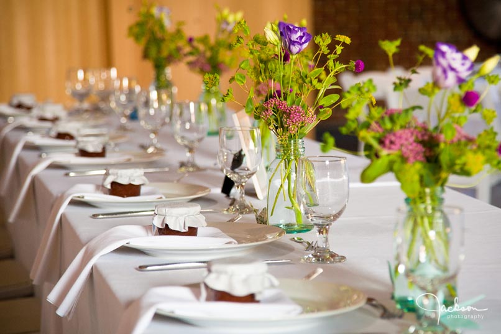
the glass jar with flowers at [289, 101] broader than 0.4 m no
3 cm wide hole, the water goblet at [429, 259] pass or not no
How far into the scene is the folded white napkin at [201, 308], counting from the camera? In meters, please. The depth is 1.333 m.
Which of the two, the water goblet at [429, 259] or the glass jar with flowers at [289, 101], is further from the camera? Probably the glass jar with flowers.
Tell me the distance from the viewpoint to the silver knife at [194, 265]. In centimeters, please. 157.0 cm, roughly.
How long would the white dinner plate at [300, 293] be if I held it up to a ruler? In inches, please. around 10.5 in
